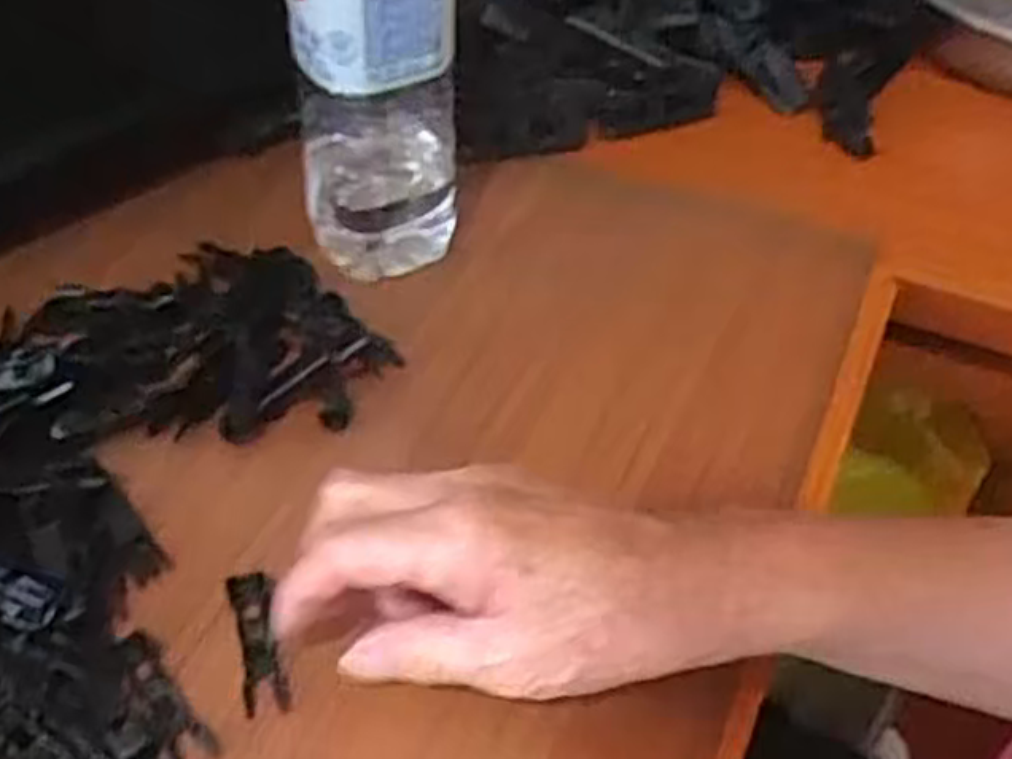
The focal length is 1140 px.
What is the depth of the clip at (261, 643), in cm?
39.6
